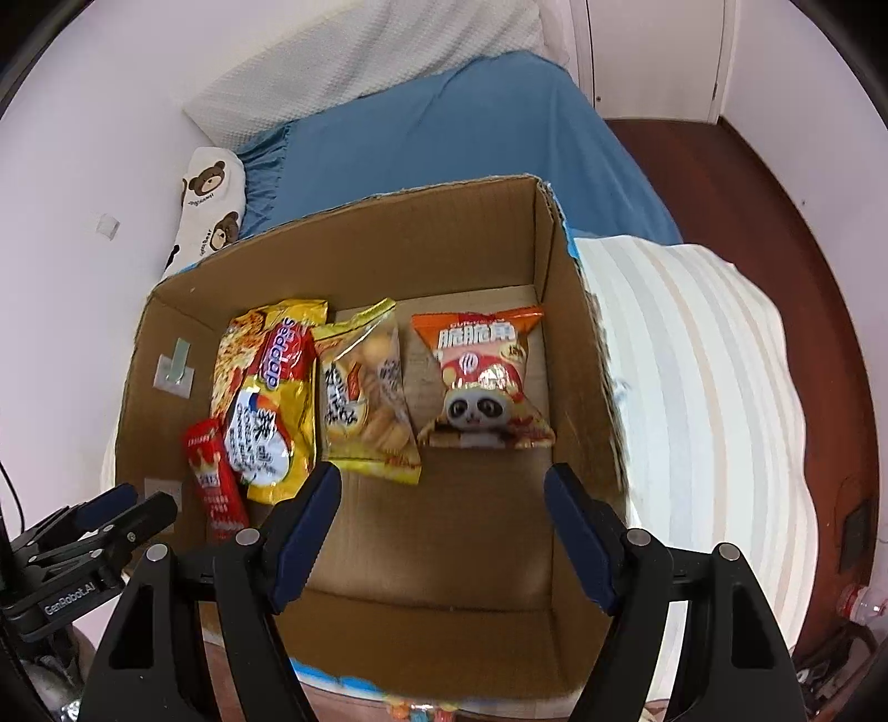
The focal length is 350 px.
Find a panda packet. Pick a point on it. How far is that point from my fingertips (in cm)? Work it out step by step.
Where the fingertips would meet: pixel (443, 470), depth ≈ 12.9 cm
Panda packet: pixel (479, 352), depth ≈ 19.7 cm
Forward = object depth - fingertip depth = 19.7 - 12.9 = 6.8 cm
Right of the fingertips ≈ 2.1 cm
Down from the fingertips ≈ -5.0 cm
Distance = √(forward² + right² + down²) = √(6.8² + 2.1² + (-5.0)²) = 8.7 cm
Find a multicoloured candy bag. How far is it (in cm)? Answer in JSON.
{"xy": [263, 379], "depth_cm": 23.6}
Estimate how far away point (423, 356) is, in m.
0.250
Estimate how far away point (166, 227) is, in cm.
90.2
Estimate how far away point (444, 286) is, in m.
0.253
